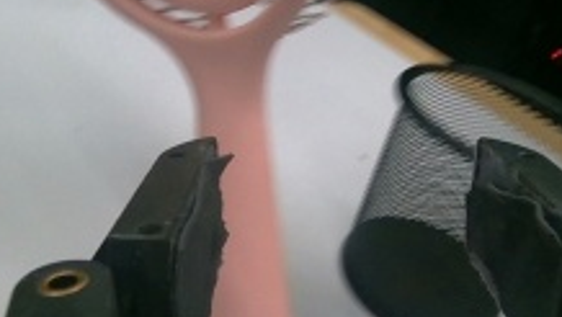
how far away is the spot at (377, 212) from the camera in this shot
9.8 inches
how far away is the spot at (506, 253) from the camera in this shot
3.4 inches
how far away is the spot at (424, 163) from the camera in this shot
8.5 inches
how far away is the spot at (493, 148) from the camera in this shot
3.7 inches
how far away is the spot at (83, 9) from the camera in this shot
17.5 inches
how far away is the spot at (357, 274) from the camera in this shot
10.3 inches
